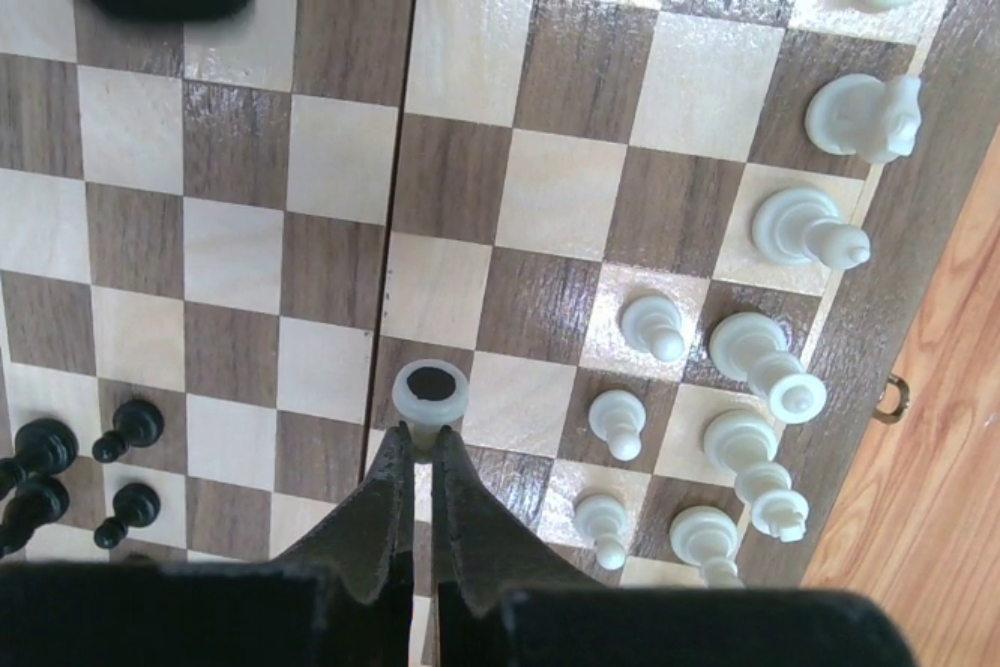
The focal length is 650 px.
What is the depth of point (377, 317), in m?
0.189
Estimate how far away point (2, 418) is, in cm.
21.7
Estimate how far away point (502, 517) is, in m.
0.094
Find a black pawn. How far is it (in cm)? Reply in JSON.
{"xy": [135, 502], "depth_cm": 21.6}
